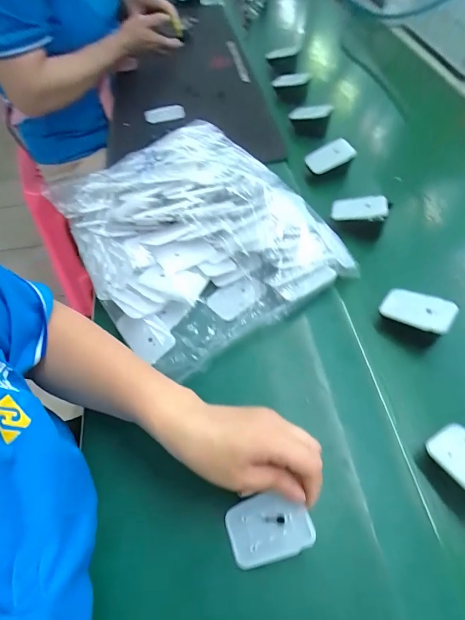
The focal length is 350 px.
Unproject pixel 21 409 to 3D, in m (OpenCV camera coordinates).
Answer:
(-0.132, 0.063, 0.221)

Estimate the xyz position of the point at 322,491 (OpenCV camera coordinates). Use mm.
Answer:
(79, 158, 307)

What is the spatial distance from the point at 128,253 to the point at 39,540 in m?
0.290

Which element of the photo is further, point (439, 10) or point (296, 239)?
point (439, 10)

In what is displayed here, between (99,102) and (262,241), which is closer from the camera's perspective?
(262,241)

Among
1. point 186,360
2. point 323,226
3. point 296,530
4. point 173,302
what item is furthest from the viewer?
point 323,226

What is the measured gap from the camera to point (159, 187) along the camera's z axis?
0.428 meters

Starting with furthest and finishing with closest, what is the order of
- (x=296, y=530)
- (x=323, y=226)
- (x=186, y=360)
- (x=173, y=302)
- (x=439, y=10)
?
1. (x=439, y=10)
2. (x=323, y=226)
3. (x=173, y=302)
4. (x=186, y=360)
5. (x=296, y=530)

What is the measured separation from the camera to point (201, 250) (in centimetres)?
43.1

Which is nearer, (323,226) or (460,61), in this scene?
(323,226)

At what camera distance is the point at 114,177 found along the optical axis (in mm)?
456

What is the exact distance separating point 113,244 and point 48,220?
0.686m

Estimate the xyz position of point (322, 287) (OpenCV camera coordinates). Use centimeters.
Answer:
(10.6, -2.6, 41.2)

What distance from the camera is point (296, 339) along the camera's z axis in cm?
39.6

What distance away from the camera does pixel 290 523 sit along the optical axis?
0.274 meters

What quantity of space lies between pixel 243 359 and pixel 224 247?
139mm

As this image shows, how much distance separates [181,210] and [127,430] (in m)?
0.247

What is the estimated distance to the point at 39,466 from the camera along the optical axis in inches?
8.69

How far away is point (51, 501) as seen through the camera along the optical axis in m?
0.224

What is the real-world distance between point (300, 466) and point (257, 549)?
0.081 meters

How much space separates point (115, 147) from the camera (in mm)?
798

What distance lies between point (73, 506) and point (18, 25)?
824mm

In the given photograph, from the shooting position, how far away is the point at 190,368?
1.169 ft
